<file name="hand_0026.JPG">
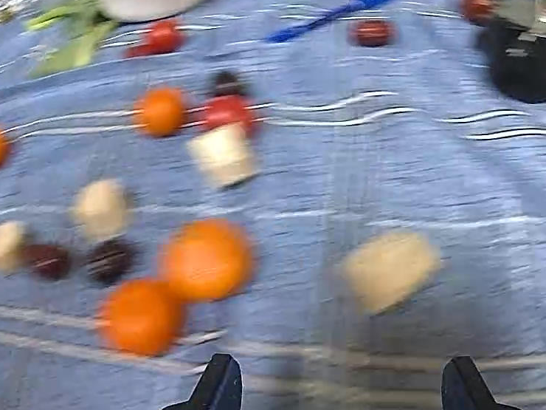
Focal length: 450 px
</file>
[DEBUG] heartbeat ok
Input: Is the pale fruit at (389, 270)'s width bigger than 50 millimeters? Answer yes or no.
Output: No
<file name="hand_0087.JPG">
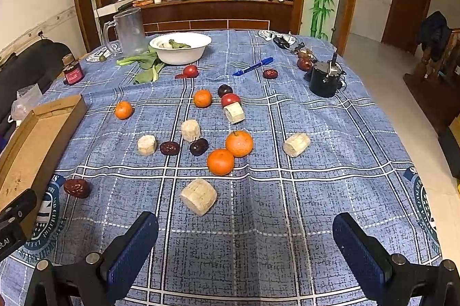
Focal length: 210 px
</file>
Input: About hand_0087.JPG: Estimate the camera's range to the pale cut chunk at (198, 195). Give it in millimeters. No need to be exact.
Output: Depth: 207 millimeters.
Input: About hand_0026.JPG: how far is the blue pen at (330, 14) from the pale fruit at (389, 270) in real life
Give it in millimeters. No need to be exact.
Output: About 258 millimeters apart.
